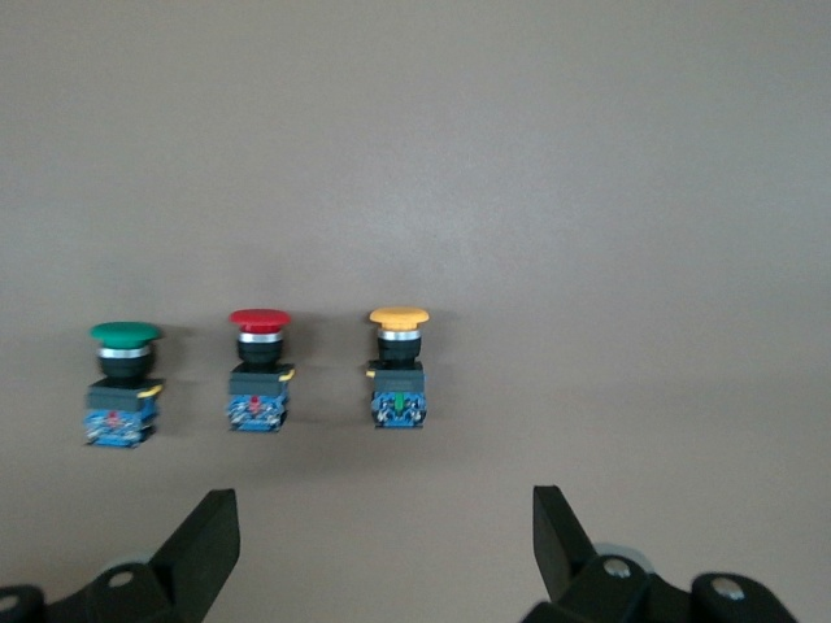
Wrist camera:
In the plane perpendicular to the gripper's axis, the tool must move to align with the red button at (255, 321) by 9.1 cm to the left and 3.7 cm up.
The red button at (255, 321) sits 31.7 cm from the camera.
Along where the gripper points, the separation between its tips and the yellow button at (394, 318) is 16.9 cm.
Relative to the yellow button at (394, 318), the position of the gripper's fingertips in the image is lower.
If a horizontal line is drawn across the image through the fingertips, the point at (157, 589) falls below it.
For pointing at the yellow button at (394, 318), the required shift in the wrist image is up.
